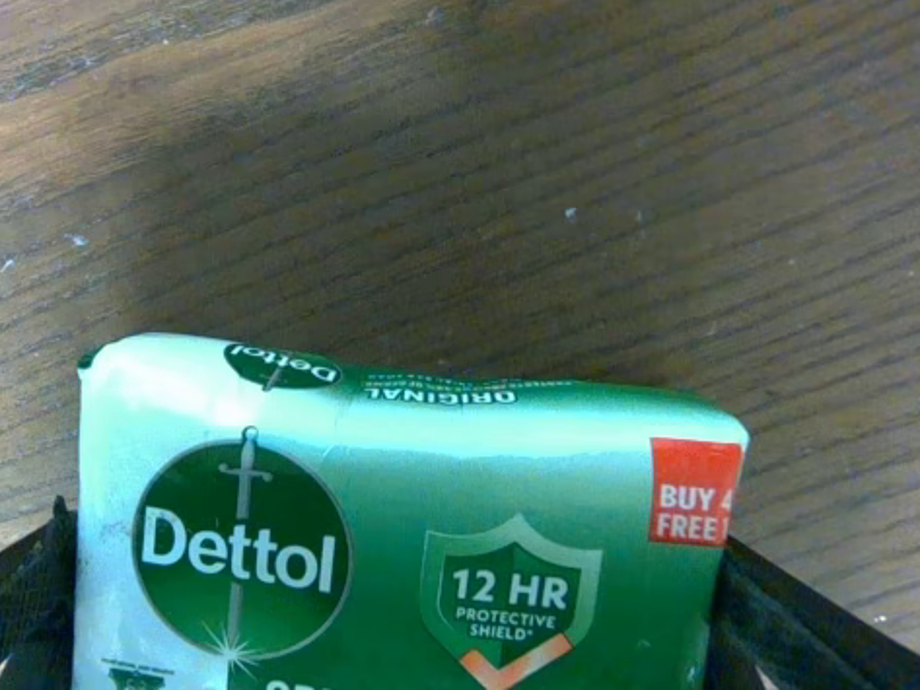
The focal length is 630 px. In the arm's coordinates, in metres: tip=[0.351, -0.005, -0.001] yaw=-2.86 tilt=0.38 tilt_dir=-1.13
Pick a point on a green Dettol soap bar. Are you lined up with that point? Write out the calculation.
Green Dettol soap bar: at (364, 527)
Going straight down, the gripper lands at: (382, 568)
Gap right in the picture ≈ 0.000 m
Gap up in the picture ≈ 0.015 m
Picture right, in the arm's axes = (cos(yaw), sin(yaw)) = (cos(-2.86), sin(-2.86)) = (-0.961, -0.278)
Picture up, in the arm's axes = (-sin(yaw), cos(yaw)) = (0.278, -0.961)
Move = gap right * picture right + gap up * picture up = 0.000 * (-0.961, -0.278) + 0.015 * (0.278, -0.961) = (0.004, -0.014) m
New position = tip + move = (0.351, -0.005) + (0.004, -0.014) = (0.355, -0.019) m
Length of the move = sqrt(0.004^2 + (-0.014)^2) = 0.015 m
Lined up (within 0.02 m)? 0.015 < 0.02, so yes
